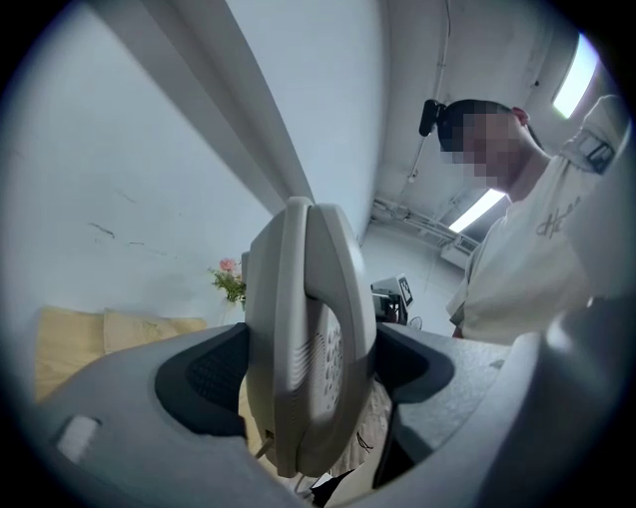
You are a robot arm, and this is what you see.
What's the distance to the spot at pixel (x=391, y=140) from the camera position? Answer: 60.7 inches.
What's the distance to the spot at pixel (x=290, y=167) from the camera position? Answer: 21.5 inches.
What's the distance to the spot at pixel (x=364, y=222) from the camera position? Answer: 104.9 inches.
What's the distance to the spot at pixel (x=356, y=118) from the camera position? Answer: 27.9 inches.
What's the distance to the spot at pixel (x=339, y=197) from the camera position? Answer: 39.6 inches.
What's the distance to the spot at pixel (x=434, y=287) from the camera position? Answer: 109.5 inches.
